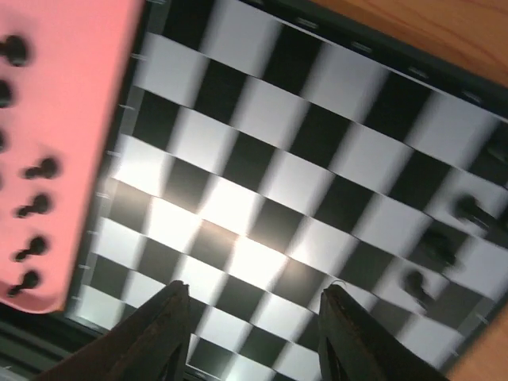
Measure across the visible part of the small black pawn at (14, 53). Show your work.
Real size ≈ 2.0 cm
Endpoints: (14, 35), (14, 66)
Size in pixels = 66 − 35 = 31 px
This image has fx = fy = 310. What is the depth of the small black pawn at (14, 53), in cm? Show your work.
Distance = focal length × real size / size in pixels = 310 × 2.0 / 31 = 20.0 cm
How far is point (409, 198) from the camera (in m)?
0.18
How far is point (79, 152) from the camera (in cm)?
22.1
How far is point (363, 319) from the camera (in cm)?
6.8
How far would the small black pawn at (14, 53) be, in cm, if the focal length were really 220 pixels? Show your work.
Distance = focal length × real size / size in pixels = 220 × 2.0 / 31 = 14.2 cm
